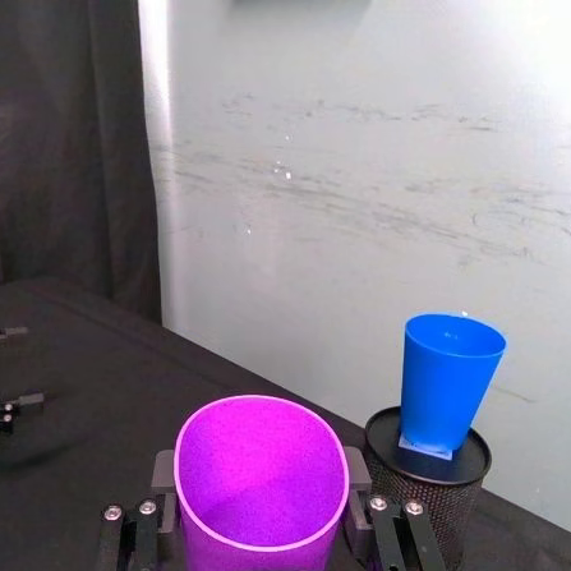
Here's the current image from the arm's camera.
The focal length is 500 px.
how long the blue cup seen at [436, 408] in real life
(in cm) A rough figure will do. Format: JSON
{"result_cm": 10}

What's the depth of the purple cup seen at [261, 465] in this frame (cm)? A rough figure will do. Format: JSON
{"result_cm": 17}

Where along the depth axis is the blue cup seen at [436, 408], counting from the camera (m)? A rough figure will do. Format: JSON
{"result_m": 0.33}

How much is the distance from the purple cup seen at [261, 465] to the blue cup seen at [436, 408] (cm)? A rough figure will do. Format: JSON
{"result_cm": 20}

